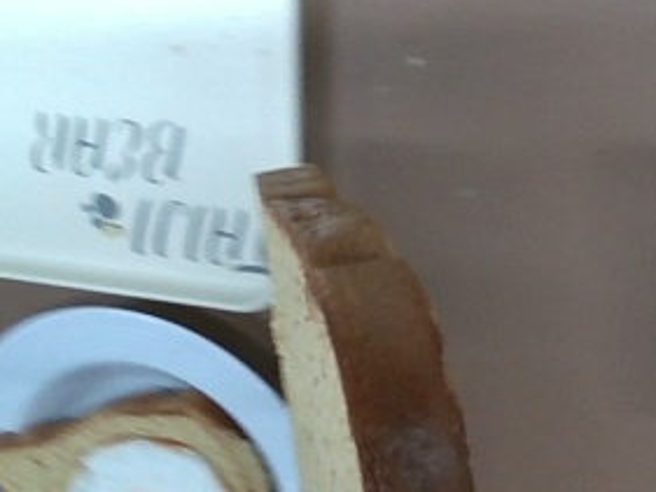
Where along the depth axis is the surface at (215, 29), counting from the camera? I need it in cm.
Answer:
About 41.2 centimeters.
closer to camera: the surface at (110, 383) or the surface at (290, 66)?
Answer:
The surface at (290, 66).
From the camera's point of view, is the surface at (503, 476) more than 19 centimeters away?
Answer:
Yes.
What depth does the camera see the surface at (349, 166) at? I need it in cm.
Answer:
About 41.1 centimeters.
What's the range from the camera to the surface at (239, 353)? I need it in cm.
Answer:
About 46.2 centimeters.
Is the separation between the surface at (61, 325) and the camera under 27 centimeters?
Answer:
No.
